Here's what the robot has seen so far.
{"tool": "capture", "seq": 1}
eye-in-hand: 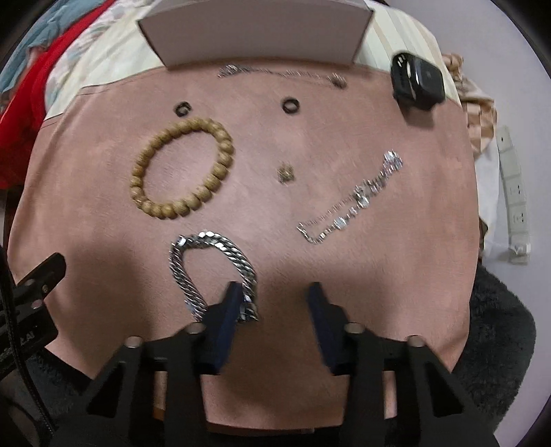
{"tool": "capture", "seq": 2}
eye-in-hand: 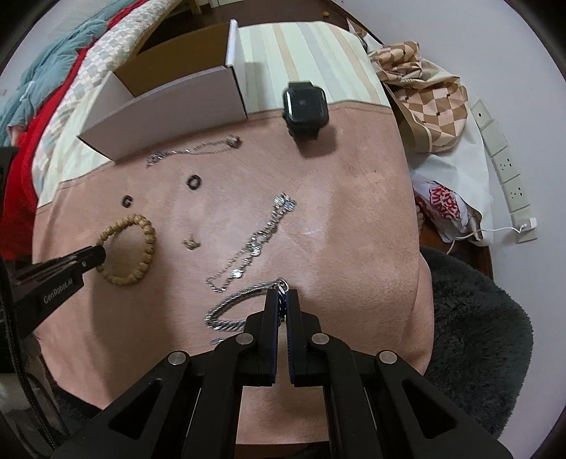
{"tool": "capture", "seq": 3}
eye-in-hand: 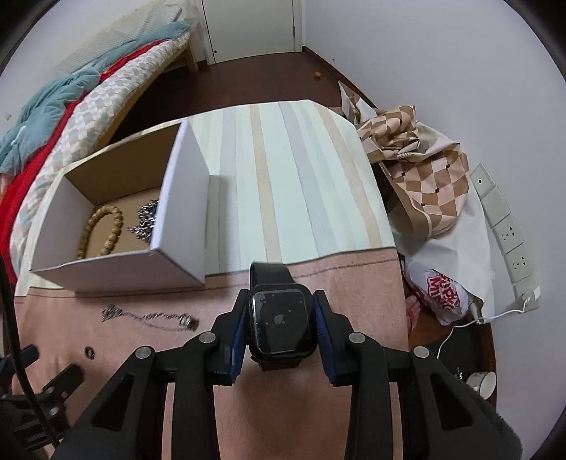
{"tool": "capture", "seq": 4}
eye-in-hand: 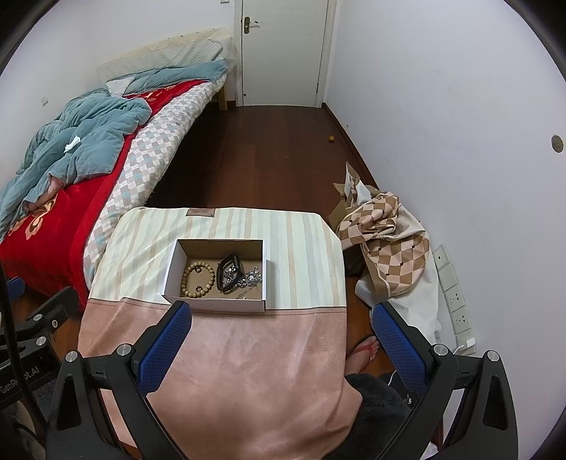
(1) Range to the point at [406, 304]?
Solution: 69.3 centimeters
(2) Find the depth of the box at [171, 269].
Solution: 37.3 centimeters
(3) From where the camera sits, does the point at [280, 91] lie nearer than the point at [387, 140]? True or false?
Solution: False
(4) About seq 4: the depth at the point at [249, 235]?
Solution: 50.6 centimeters
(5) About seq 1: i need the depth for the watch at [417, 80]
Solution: 9.8 centimeters
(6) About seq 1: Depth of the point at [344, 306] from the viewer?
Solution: 13.0 centimeters
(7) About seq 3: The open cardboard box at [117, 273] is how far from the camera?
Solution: 12.0 centimeters
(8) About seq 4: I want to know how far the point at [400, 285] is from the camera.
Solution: 67.7 centimeters
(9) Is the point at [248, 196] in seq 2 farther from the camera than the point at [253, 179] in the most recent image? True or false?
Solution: False
